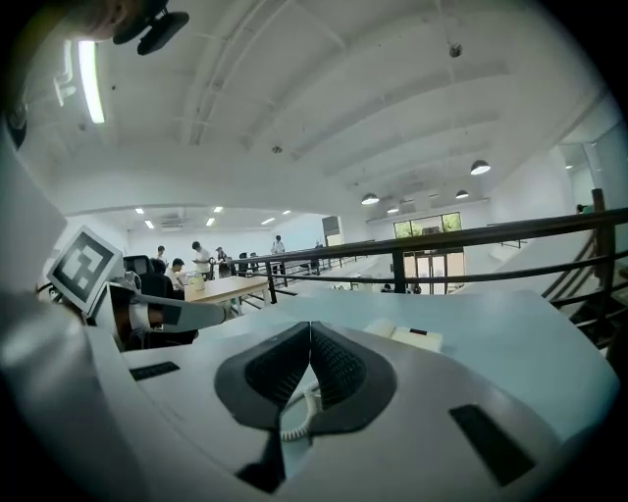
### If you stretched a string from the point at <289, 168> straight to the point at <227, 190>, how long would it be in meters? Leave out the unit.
1.93

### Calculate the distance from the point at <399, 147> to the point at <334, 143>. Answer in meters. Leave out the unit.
1.92

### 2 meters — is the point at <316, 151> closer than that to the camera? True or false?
false

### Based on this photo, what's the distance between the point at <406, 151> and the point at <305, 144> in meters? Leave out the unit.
2.99

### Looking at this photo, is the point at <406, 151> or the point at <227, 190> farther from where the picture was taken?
point at <406, 151>

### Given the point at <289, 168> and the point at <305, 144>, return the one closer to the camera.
point at <305, 144>

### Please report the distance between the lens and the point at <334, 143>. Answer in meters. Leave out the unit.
3.47

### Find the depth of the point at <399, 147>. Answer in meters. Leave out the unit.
3.40

